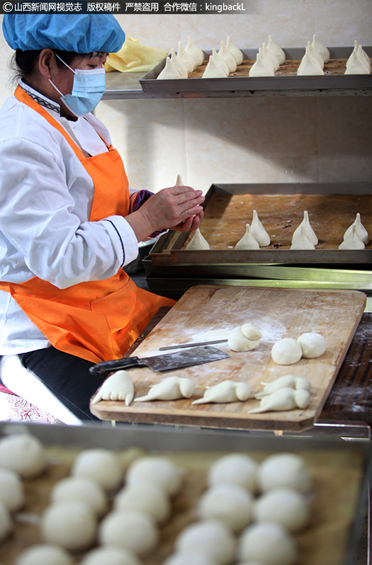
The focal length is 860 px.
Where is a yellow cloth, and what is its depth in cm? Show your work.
Location: (134, 57)
Edges: (106, 61), (167, 53)
Size in the image = sqrt((167 - 106)**2 + (61 - 53)**2) = 62 px
Actual size ~ 20.2 cm
Depth = focal length * actual size / size in the image = 860 * 20.2 / 62 = 280.2 cm
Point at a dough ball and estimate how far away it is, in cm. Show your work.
Location: (130, 532)
Edges: (100, 524), (158, 539)
Size in the image = sqrt((158 - 100)**2 + (539 - 524)**2) = 60 px
Actual size ~ 7.7 cm
Depth = focal length * actual size / size in the image = 860 * 7.7 / 60 = 110.4 cm
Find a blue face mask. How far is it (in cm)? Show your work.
Location: (83, 90)
Edges: (73, 113), (94, 69)
Size in the image = sqrt((94 - 73)**2 + (113 - 69)**2) = 49 px
Actual size ~ 11.4 cm
Depth = focal length * actual size / size in the image = 860 * 11.4 / 49 = 200.1 cm
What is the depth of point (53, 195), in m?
1.859
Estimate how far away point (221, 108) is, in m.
2.984
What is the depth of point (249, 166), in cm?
302.7
